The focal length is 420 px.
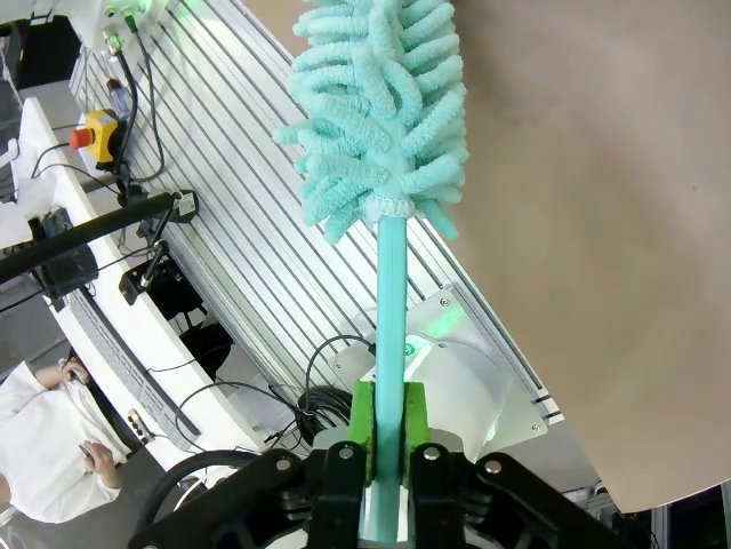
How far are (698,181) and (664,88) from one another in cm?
6.0

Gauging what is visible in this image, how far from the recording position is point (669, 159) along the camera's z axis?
19.6 cm

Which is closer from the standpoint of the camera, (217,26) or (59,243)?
(59,243)

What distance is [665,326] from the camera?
0.240 metres

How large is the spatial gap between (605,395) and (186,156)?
2.094 ft

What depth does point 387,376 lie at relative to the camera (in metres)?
0.127

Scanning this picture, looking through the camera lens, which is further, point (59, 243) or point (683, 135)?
point (59, 243)

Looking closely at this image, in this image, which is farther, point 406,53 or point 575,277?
point 575,277

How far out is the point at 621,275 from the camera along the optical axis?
9.69 inches

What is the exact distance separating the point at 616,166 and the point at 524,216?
74mm

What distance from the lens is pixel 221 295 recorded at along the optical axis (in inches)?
28.07

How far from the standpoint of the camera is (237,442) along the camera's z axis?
0.693 meters

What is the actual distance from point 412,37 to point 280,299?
0.558 meters

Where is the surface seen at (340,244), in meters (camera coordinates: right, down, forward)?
(-0.022, -0.055, 0.536)

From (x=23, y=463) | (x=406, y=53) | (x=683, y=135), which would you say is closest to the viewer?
(x=406, y=53)

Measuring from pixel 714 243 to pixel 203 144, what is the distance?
2.047 ft

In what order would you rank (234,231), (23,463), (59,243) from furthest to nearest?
(23,463) → (234,231) → (59,243)

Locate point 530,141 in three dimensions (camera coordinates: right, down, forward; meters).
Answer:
(0.111, -0.094, 0.243)

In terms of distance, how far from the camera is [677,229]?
0.689 ft

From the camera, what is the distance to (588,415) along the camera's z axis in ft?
1.011

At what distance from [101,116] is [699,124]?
0.832 meters

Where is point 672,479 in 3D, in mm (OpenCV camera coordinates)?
(295, 181, 280)

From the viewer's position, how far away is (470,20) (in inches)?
8.80
